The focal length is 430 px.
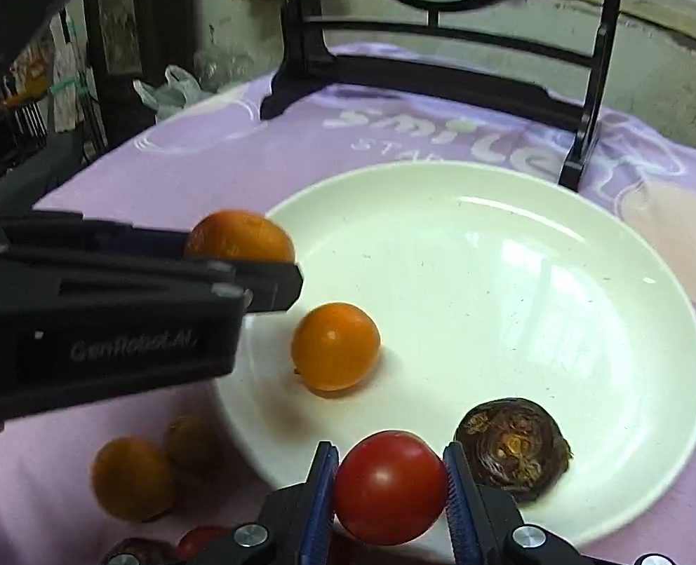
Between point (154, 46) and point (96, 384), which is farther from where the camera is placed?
point (154, 46)

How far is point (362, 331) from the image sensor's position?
7.15 inches

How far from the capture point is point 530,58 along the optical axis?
2.832ft

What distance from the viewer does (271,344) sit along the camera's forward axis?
21.6 centimetres

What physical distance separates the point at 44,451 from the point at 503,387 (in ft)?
0.825

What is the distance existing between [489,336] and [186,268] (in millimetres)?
163

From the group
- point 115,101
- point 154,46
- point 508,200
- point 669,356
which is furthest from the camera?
point 115,101

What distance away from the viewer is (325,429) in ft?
0.597

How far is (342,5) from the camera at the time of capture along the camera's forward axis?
104.1cm

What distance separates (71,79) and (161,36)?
467mm

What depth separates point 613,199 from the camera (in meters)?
0.312

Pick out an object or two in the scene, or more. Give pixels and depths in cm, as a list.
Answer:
- dark brown wrinkled fruit (512, 448): 13.9 cm
- red tomato (391, 486): 9.1 cm
- small orange fruit (335, 347): 17.9 cm

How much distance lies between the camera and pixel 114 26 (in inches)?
49.94

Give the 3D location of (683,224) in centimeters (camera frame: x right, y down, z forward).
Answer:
(27.1, -5.9, 27.6)

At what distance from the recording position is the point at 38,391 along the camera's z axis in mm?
56

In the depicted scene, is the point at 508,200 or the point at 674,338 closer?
the point at 674,338

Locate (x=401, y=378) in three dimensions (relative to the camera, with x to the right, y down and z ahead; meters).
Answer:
(0.025, 0.046, 0.200)

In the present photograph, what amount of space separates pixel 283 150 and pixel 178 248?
249 mm
